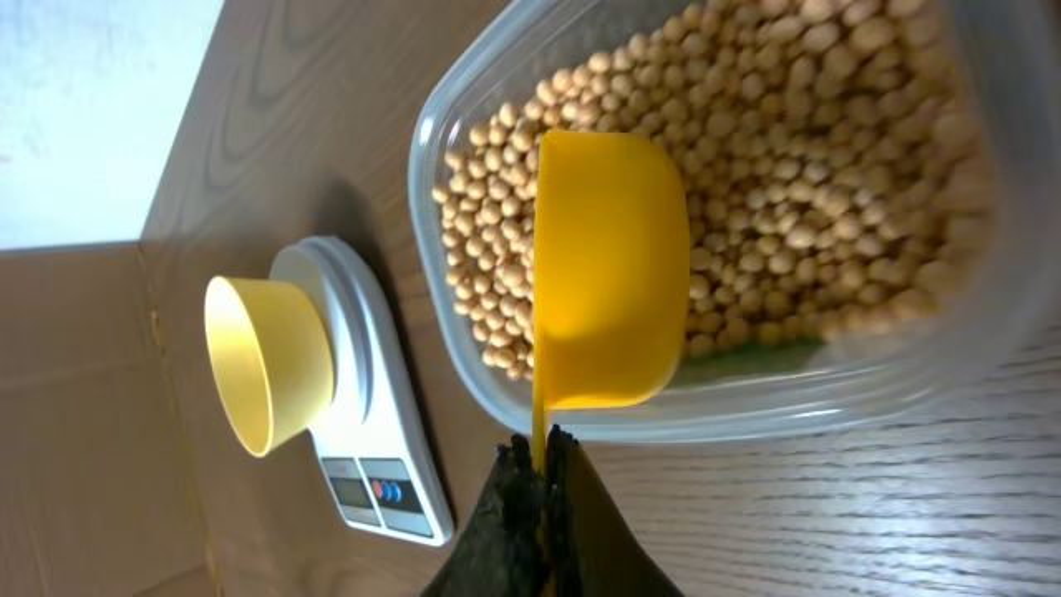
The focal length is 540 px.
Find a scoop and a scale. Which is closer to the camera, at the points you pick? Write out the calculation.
Scoop: pixel (614, 218), depth ~ 10.4 cm
Scale: pixel (377, 466), depth ~ 36.8 cm
Comparison: 10.4 < 36.8
Answer: scoop
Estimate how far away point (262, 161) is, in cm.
48.5
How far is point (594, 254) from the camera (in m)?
0.101
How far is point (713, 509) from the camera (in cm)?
20.9
